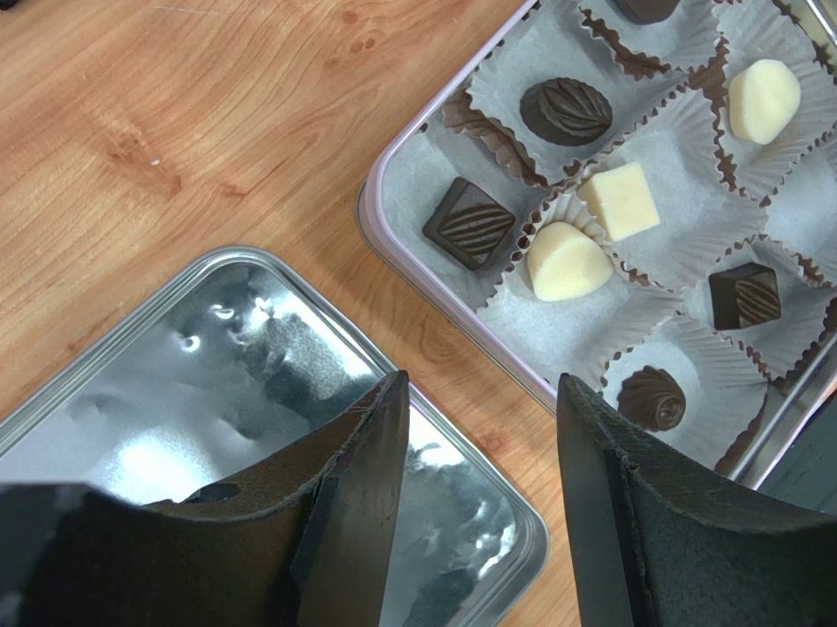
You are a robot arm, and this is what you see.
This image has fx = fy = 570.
Was the camera aimed too far left to have the silver tray at column 235, row 362 centred? no
Nudging the silver tray at column 235, row 362 so it sits nearer the image's vertical centre line means moving it which way, left or right? right
